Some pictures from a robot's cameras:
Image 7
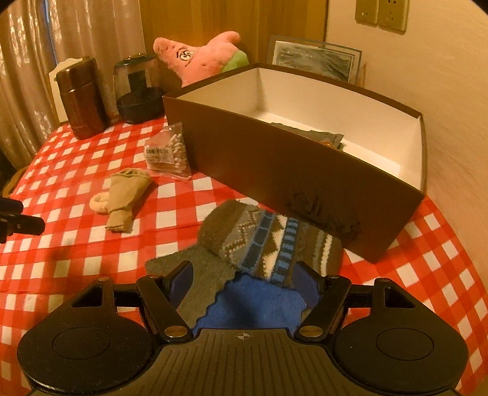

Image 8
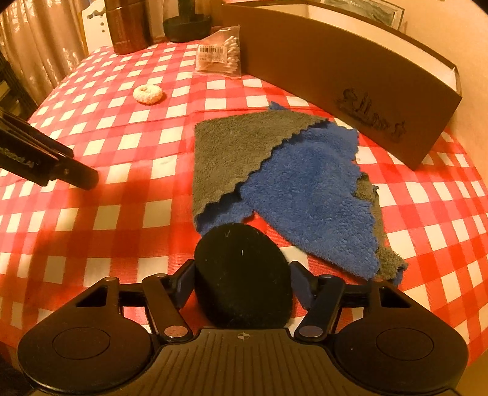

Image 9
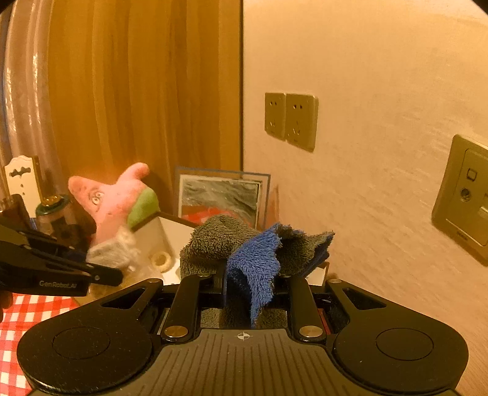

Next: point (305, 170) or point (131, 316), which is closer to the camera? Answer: point (131, 316)
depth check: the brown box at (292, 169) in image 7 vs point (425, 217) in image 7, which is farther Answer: point (425, 217) in image 7
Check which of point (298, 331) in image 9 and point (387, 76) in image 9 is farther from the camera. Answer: point (387, 76) in image 9
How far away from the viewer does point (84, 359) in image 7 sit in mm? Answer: ~35 mm
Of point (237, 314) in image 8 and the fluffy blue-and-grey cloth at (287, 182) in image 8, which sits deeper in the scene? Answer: the fluffy blue-and-grey cloth at (287, 182) in image 8
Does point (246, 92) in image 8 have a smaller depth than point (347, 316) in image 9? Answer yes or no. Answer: no
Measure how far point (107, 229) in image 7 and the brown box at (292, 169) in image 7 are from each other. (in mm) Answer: ~247 mm
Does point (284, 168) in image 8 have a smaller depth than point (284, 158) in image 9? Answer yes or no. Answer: yes
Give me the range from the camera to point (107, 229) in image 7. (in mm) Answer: ~269 mm
